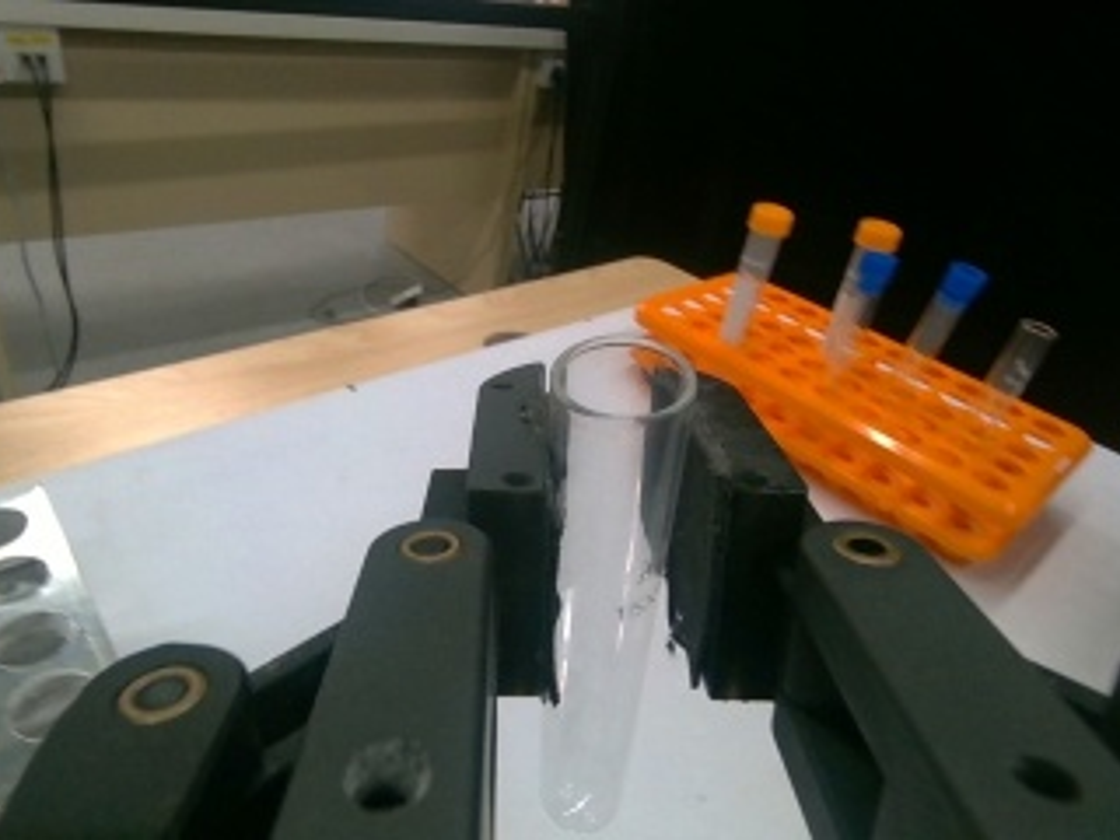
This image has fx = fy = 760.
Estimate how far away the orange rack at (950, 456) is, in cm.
40.6
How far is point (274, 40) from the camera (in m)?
1.419
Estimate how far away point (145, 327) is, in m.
1.794
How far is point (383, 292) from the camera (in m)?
2.122
